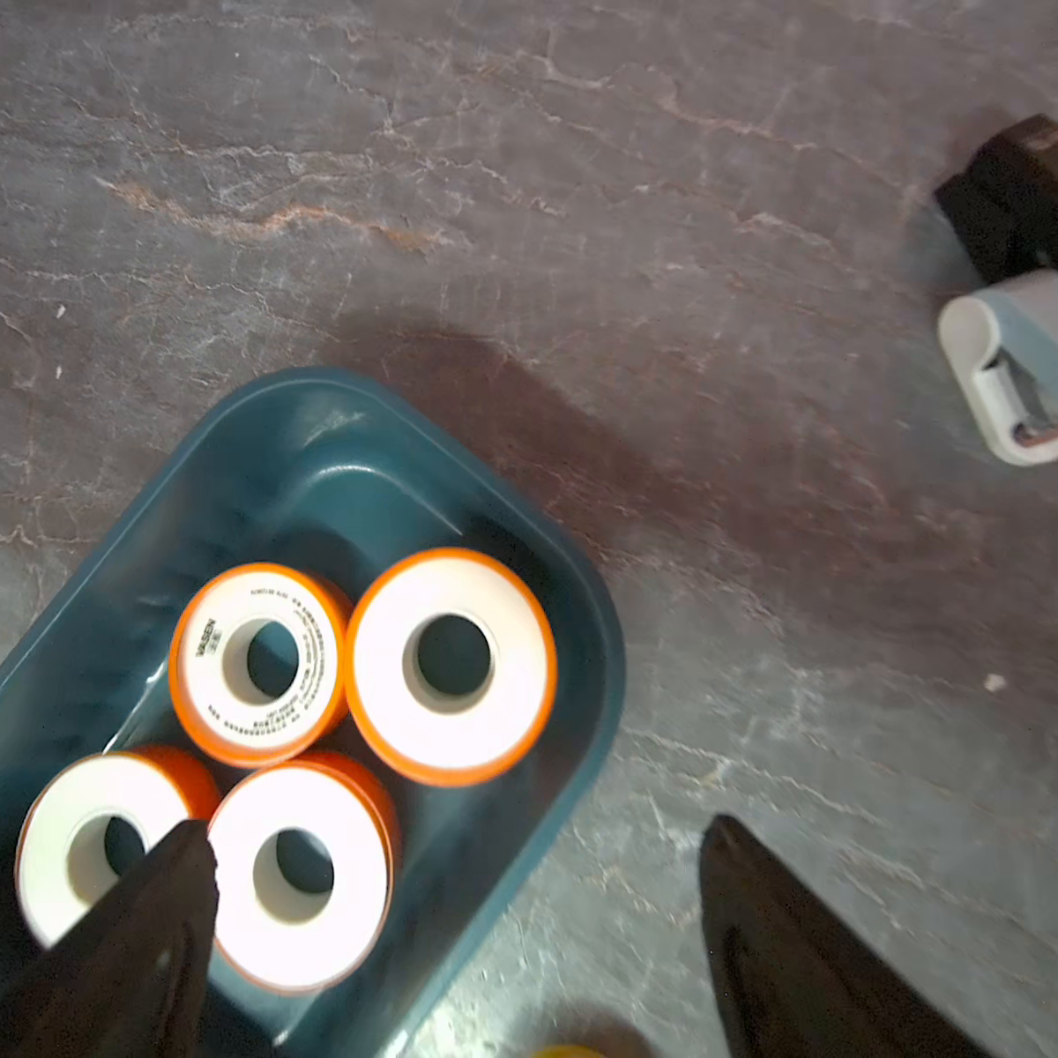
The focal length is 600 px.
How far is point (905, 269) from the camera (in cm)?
25.2
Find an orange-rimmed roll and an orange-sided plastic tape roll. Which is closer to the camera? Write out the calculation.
Orange-rimmed roll: pixel (250, 729), depth ≈ 22.3 cm
Orange-sided plastic tape roll: pixel (450, 740), depth ≈ 18.9 cm
Compare the depths: 18.9 < 22.3
Closer to the camera: orange-sided plastic tape roll
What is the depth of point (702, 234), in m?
0.263
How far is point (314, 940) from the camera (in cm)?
20.6
